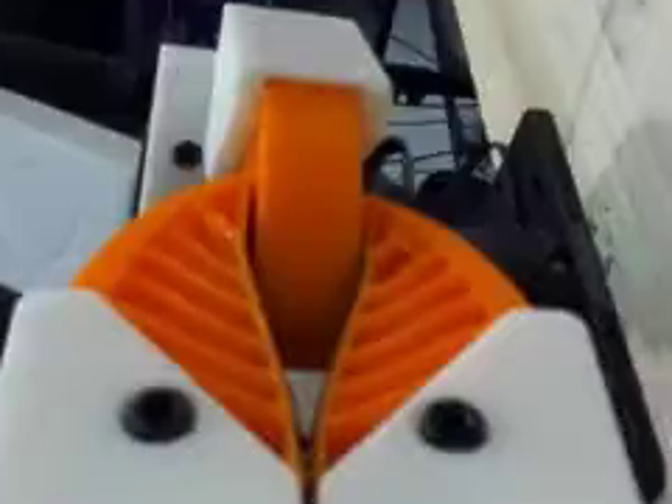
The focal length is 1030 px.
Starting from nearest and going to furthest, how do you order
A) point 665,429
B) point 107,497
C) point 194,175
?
point 107,497
point 194,175
point 665,429

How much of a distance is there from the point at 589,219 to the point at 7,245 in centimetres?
25.3

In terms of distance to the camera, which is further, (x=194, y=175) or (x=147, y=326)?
(x=194, y=175)

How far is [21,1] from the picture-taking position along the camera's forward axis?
3235 millimetres

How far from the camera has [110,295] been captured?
0.16 m

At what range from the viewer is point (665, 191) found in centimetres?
38.9

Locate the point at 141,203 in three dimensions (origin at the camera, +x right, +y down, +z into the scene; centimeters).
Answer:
(-5.5, -1.4, 28.8)

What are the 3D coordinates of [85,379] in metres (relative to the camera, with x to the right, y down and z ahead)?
(-0.035, 0.018, 0.143)

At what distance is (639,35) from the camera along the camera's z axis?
415mm

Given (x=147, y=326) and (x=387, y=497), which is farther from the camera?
(x=147, y=326)

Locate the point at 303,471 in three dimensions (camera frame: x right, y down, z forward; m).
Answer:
(-0.005, 0.030, 0.147)

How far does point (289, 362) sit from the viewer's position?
0.18 meters

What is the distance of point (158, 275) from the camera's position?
0.552 feet

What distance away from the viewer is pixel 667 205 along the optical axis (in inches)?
15.20

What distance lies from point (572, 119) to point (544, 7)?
0.07 metres

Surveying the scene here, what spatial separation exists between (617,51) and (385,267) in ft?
0.96

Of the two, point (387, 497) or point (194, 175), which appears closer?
point (387, 497)

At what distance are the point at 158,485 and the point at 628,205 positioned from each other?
1.063 feet

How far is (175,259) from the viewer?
17.1 centimetres

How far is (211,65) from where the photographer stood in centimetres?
27.0

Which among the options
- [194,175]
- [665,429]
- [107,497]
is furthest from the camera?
[665,429]

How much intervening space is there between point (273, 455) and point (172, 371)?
0.81 inches

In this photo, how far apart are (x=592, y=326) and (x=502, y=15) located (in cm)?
22.4
